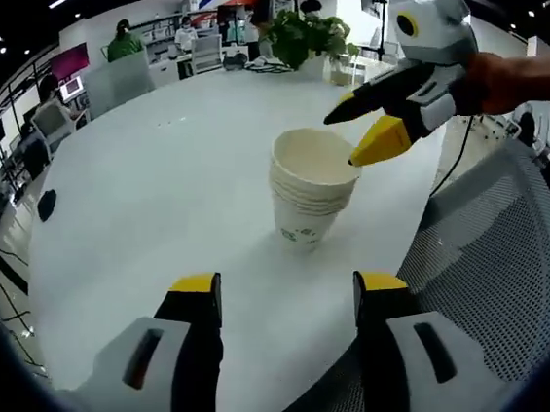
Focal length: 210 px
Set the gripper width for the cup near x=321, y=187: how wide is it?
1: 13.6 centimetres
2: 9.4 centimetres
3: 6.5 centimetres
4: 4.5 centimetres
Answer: 3
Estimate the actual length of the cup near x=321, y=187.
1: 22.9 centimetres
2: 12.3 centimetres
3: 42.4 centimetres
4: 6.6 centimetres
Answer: 2
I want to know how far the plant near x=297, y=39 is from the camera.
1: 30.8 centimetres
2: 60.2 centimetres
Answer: 2
